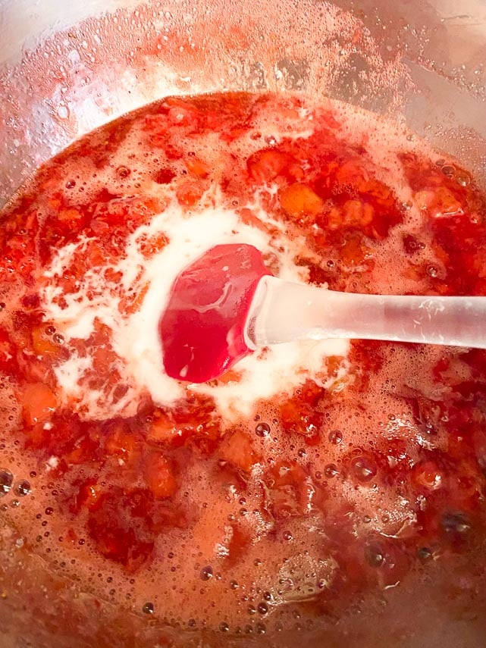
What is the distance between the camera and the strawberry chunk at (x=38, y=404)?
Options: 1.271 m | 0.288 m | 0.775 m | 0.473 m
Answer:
0.288 m
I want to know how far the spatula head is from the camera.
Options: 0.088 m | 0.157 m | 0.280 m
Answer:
0.280 m
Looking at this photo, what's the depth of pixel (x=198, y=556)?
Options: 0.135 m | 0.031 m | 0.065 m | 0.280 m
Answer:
0.280 m
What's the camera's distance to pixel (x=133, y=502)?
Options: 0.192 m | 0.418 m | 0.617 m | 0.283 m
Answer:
0.283 m
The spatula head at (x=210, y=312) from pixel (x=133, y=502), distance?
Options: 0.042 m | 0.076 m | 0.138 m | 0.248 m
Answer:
0.076 m
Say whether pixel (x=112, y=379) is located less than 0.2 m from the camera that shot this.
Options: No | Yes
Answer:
No
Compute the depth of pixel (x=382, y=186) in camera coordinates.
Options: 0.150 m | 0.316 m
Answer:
0.316 m
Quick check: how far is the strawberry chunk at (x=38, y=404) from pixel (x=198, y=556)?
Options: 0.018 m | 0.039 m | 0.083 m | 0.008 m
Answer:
0.083 m
